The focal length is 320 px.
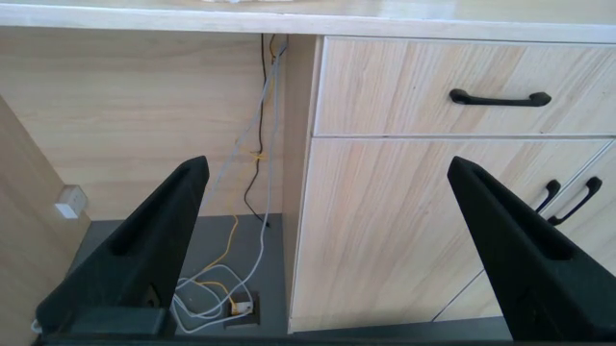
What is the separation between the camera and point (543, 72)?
37.4cm

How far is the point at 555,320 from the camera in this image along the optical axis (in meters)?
0.074

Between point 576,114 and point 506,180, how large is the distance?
14.0 centimetres

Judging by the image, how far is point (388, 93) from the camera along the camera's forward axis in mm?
382

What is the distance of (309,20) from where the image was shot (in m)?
0.304

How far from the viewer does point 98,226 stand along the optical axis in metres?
1.173

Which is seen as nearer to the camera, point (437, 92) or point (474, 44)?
point (474, 44)

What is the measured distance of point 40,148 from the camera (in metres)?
0.959

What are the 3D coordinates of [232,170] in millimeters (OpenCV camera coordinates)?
(-258, -42, 1072)

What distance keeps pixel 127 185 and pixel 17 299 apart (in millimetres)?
426

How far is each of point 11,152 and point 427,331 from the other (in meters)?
1.281

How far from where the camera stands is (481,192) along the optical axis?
0.108 meters

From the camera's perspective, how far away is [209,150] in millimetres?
1001

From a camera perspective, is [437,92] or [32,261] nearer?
[437,92]

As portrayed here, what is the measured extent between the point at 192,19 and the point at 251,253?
95.7 cm

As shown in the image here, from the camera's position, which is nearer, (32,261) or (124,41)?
(124,41)

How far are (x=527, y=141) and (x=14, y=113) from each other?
121.4 centimetres

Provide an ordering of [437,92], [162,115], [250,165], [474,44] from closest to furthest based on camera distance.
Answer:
[474,44]
[437,92]
[162,115]
[250,165]

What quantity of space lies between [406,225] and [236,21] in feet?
1.576

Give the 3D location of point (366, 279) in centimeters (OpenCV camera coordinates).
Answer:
(13.9, 23.0, 75.1)

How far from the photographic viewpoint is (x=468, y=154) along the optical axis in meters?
0.476

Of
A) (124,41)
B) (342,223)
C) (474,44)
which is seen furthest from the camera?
(124,41)

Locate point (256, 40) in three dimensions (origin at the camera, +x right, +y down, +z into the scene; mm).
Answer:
(-124, -344, 751)
